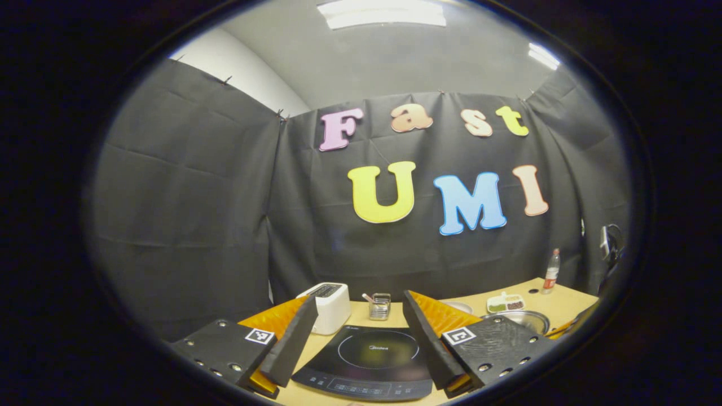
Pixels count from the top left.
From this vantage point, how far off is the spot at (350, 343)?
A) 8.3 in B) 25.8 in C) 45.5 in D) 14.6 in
D
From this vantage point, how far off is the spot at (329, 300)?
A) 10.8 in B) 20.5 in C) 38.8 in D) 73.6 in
B
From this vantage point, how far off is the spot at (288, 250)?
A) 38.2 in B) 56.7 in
A
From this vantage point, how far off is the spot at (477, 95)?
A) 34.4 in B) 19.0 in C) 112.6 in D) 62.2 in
A
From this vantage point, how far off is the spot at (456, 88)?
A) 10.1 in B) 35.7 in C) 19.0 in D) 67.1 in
D
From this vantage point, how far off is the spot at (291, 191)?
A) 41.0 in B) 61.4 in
A
